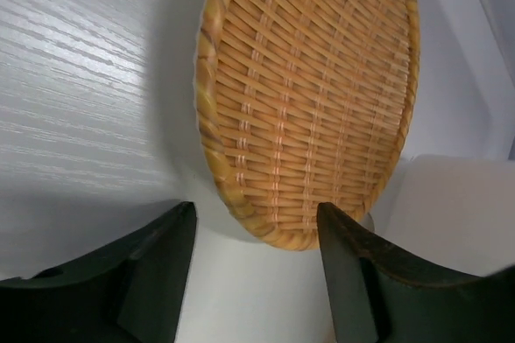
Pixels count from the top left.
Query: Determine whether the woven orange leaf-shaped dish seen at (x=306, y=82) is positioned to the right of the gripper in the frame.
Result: yes
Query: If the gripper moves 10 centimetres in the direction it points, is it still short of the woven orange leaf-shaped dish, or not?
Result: no
